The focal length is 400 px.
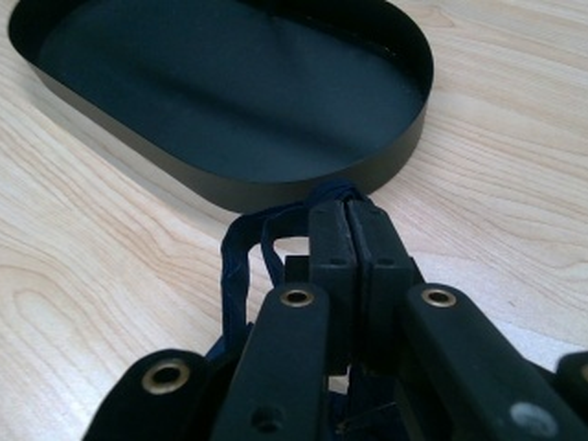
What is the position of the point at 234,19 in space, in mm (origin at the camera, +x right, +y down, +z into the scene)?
(-43, -145, 289)

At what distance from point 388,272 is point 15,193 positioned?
0.228 meters

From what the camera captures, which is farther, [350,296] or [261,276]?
[261,276]

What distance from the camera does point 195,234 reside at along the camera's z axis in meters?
0.198

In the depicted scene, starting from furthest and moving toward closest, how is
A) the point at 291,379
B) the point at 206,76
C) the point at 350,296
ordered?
the point at 206,76 → the point at 350,296 → the point at 291,379

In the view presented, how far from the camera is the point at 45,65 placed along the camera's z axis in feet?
0.940

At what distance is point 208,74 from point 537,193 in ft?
0.668

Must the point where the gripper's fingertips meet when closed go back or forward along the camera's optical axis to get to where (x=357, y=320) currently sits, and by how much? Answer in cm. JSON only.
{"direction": "back", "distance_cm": 2.7}

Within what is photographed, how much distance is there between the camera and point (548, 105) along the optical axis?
0.706 ft

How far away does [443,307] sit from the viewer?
70mm

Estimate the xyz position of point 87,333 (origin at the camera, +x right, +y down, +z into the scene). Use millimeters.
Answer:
(-90, 49, 178)

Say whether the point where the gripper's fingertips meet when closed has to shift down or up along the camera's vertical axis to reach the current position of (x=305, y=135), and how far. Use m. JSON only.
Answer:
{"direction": "up", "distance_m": 0.054}

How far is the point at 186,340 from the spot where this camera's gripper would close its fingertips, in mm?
94

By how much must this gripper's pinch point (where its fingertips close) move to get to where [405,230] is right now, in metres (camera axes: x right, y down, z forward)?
(0.038, -0.002, 0.073)

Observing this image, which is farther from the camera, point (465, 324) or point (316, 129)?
point (316, 129)

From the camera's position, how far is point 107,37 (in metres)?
0.296

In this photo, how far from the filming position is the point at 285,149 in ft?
0.715

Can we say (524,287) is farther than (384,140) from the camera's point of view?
No

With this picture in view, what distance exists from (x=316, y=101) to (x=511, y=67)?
0.396 ft

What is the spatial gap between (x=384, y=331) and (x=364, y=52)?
21.6cm

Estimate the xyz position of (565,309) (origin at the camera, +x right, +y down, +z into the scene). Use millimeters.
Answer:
(111, 37, 157)

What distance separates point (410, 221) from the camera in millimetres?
188

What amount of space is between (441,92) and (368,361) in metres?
0.193

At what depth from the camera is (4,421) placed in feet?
0.532

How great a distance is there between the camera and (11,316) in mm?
187

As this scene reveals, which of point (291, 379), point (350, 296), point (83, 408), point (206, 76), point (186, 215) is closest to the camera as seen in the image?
point (291, 379)

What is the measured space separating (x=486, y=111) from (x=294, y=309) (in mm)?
198
